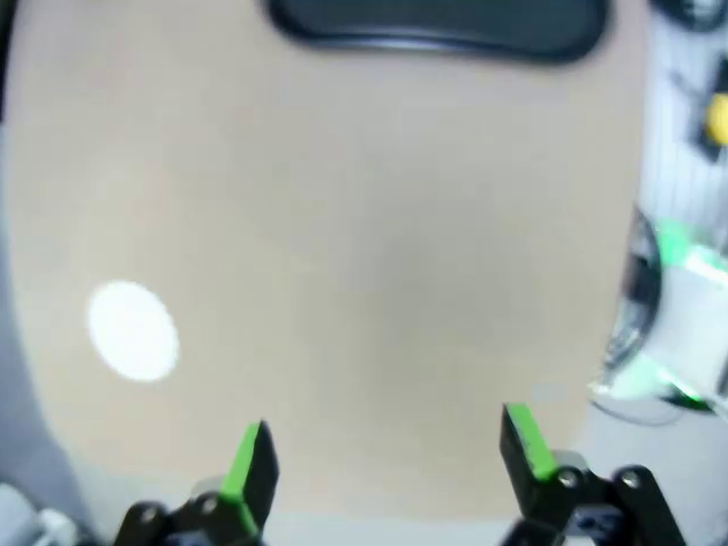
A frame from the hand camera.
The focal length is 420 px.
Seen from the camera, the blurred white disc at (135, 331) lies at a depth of 34.6 centimeters.
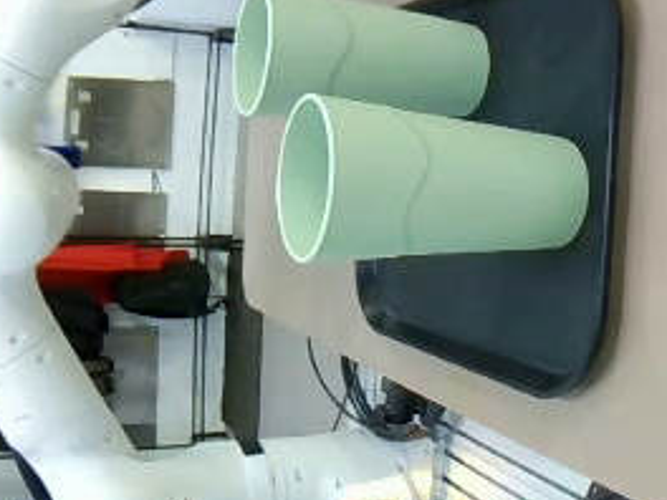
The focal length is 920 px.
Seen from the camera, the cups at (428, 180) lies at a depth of 45.4 centimeters.
